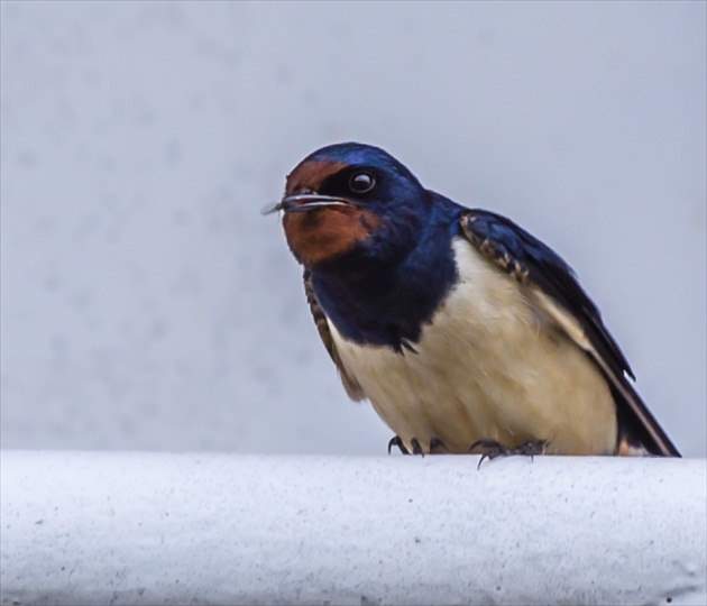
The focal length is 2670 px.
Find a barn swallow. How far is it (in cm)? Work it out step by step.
Pixel: (456, 318)
Opposite edges: (287, 186), (678, 456)
Size in the image = √((678 - 287)² + (456 - 186)²) = 475 px
True size ≈ 8.8 cm
Distance from the camera = focal length · true size / size in the image = 2670 · 8.8 / 475 = 49.5 cm
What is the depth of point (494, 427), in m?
0.498
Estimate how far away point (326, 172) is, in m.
0.483
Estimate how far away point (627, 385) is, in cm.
51.6
